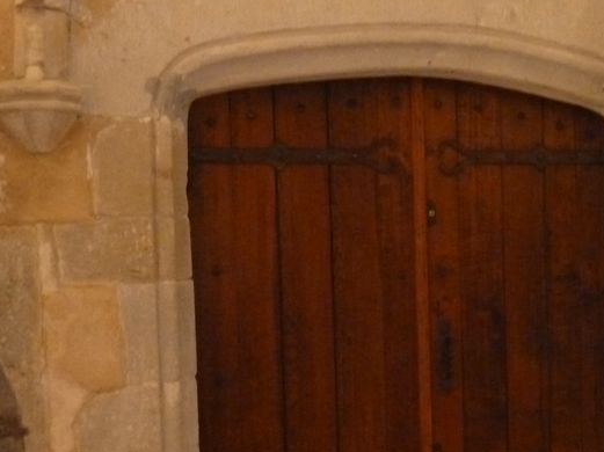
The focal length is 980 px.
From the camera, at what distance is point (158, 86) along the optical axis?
2.60 m

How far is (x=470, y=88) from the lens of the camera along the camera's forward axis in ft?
10.5

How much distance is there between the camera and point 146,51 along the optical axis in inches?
102

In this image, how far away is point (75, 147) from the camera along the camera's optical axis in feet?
8.25

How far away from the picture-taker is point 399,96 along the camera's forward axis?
310 centimetres

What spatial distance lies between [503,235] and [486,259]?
10 centimetres

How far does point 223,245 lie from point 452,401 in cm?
92

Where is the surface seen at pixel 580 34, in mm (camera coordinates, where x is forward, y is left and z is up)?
(3063, -879, 606)

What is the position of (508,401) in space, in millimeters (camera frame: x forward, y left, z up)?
(3198, -687, -585)

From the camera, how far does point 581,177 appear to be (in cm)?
333

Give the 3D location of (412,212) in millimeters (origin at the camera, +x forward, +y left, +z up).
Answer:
(3085, -350, 42)

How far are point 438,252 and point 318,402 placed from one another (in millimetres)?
618

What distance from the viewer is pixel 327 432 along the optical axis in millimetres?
2983

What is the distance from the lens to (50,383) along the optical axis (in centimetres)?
249

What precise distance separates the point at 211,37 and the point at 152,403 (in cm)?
98

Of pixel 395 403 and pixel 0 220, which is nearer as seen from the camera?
pixel 0 220

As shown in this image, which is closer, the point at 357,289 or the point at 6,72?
the point at 6,72

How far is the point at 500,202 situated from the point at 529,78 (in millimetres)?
412

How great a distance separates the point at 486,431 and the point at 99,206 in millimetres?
1480

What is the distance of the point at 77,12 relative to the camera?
2.52 meters

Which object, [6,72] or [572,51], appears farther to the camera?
[572,51]
